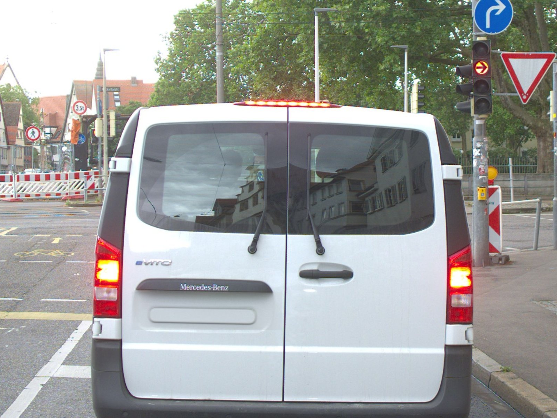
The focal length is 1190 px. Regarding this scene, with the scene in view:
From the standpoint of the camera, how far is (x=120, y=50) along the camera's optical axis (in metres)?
40.2

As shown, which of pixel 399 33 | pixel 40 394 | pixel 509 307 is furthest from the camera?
pixel 399 33

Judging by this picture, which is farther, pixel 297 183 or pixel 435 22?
pixel 435 22

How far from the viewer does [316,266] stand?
17.8 ft

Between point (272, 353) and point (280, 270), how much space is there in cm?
39

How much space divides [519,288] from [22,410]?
863cm

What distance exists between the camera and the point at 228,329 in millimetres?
5386

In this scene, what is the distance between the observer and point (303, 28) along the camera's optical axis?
1978 inches

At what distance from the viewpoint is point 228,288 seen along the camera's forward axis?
5.44m

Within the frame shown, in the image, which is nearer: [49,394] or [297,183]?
[297,183]

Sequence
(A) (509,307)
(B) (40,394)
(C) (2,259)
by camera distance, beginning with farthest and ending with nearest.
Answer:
1. (C) (2,259)
2. (A) (509,307)
3. (B) (40,394)

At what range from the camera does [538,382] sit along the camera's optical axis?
833cm

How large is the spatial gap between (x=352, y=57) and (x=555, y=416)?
38.1 metres

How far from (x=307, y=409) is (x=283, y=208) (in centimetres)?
92

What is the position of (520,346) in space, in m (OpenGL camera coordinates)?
(2.03, -1.14, -9.99)

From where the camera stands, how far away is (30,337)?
35.3 ft

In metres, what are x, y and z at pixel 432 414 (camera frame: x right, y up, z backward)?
(0.70, -0.93, -5.45)

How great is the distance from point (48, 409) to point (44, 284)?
287 inches

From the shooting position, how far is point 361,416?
544 centimetres

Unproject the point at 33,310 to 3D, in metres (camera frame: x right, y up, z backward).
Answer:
(-2.57, -1.06, -12.51)

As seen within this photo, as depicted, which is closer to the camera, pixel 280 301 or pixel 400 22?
pixel 280 301

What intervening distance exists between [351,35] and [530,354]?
35643 mm

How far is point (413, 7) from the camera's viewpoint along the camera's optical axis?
4199cm
